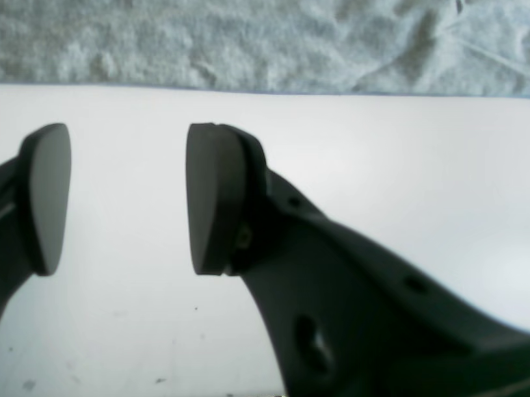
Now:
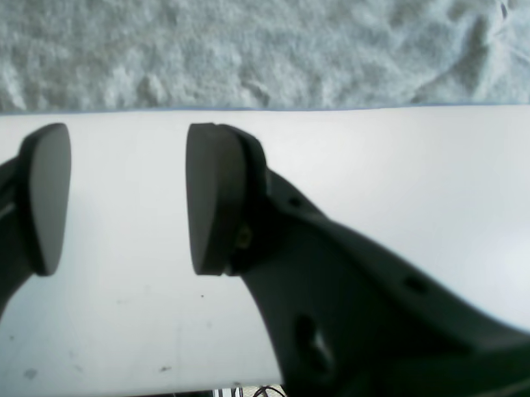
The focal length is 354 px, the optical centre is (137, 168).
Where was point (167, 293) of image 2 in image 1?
[107, 256]
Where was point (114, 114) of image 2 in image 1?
[66, 86]
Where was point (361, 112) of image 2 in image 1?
[305, 97]
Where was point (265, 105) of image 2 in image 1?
[211, 85]
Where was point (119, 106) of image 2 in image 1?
[71, 79]
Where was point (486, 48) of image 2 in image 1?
[433, 41]
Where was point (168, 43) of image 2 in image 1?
[123, 24]
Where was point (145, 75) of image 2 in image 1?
[98, 52]
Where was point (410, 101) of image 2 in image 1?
[351, 89]
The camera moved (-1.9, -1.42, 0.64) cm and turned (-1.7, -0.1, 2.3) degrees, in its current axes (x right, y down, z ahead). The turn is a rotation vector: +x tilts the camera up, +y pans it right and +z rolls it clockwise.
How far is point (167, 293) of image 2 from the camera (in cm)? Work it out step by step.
Match in image 1: (107, 256)
Lens distortion: small
Without the rotation = (107, 256) rotated by (1.7, 0.1, -2.3) degrees = (111, 246)
Parallax in x = 111 − 167 = -56 px
Pixels from centre = 111 − 137 = -26 px
Depth = (focal length × move right − pixels from centre × move ahead) ÷ parallax = (354 × (-1.9) − (-26) × 0.64) ÷ (-56) = (-672.6 − (-16.64)) ÷ (-56) = -655.96 ÷ (-56) = 11.7 cm
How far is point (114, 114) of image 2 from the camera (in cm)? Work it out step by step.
Match in image 1: (66, 86)
Lens distortion: small
Without the rotation = (66, 86) rotated by (1.7, 0.1, -2.3) degrees = (63, 78)
Parallax in x = 63 − 114 = -51 px
Pixels from centre = 63 − 137 = -74 px
Depth = (focal length × move right − pixels from centre × move ahead) ÷ parallax = (354 × (-1.9) − (-74) × 0.64) ÷ (-51) = (-672.6 − (-47.36)) ÷ (-51) = -625.24 ÷ (-51) = 12.3 cm
